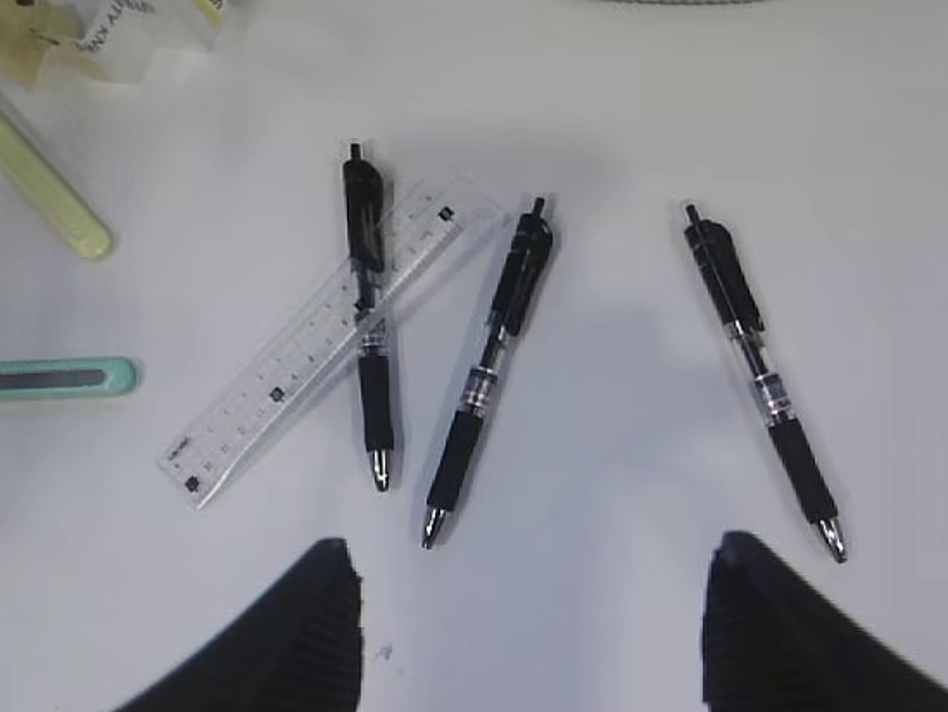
Report fingertip-to-ruler near <294, 367> range.
A) 134.4 cm
B) 76.2 cm
C) 24.5 cm
D) 43.2 cm
C
